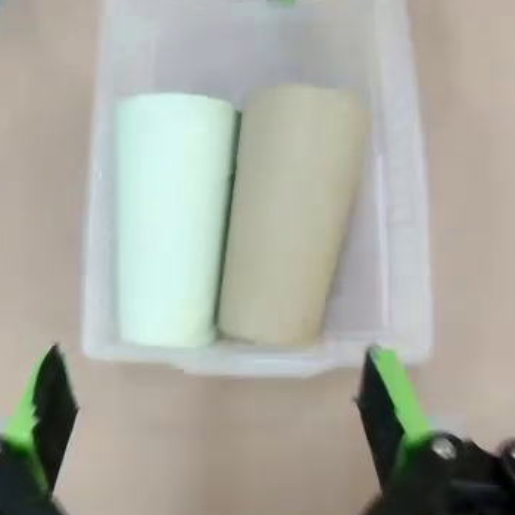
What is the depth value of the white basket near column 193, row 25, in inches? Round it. The white basket near column 193, row 25 sits about 18 inches away.
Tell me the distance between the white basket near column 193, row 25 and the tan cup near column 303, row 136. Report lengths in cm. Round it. approx 22 centimeters
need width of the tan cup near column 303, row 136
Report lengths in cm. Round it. Close to 7 centimeters.
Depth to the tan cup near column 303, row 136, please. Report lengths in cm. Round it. Depth: 30 centimeters.
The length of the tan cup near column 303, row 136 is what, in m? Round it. Somewhere around 0.15 meters.
